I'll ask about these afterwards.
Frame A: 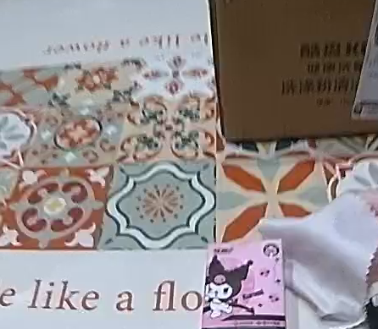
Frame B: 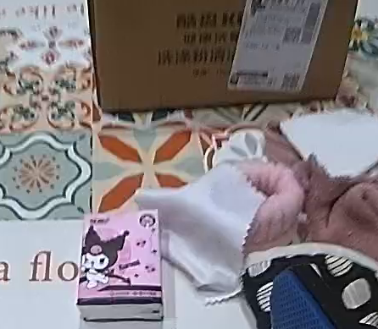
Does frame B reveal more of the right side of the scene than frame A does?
yes

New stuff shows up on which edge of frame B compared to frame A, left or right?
right

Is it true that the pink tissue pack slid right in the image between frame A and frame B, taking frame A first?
no

